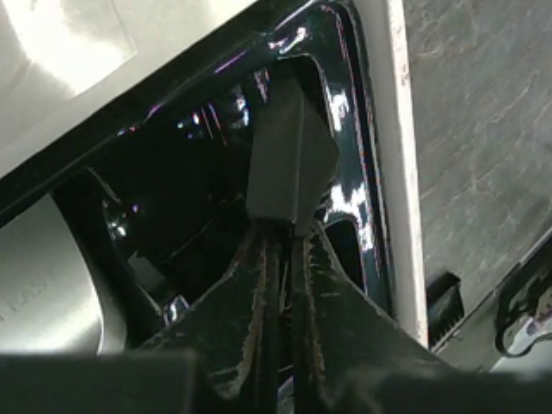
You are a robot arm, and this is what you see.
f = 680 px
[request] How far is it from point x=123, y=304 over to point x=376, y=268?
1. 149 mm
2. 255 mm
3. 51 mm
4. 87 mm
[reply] 4
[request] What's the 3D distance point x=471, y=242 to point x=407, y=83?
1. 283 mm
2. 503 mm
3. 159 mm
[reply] 1
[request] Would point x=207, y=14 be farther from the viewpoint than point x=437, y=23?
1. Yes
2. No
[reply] 2
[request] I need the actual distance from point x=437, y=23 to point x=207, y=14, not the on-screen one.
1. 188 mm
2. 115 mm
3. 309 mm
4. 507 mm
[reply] 1
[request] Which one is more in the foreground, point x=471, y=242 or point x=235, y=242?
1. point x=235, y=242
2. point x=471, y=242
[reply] 1
